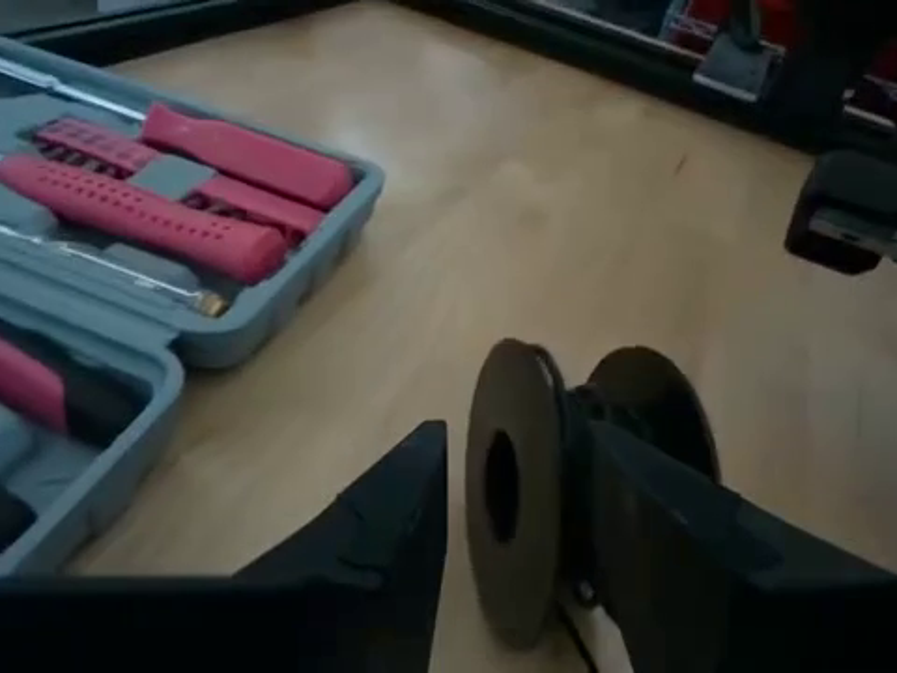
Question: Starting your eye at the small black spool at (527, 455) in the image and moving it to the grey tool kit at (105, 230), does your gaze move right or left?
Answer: left

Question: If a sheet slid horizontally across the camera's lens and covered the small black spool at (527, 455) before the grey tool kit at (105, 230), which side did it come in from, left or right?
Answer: right

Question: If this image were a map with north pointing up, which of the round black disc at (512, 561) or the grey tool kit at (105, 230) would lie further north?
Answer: the grey tool kit

